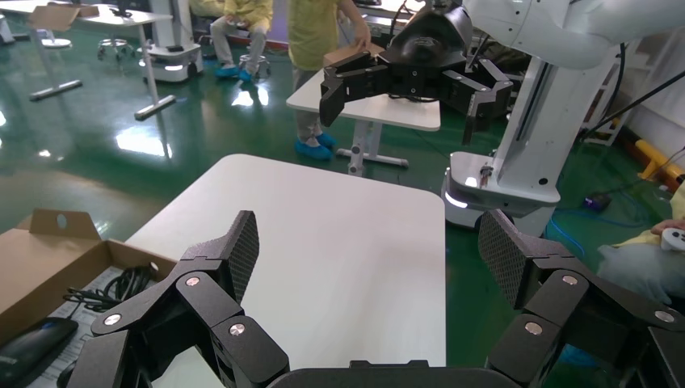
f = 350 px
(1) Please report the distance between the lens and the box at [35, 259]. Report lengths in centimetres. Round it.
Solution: 56
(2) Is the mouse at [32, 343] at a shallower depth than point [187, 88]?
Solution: yep
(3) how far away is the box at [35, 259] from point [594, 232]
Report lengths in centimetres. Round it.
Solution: 263
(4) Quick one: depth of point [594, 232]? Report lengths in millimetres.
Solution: 2184
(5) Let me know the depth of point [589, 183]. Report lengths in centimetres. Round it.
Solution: 271
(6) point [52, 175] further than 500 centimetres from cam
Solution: nope
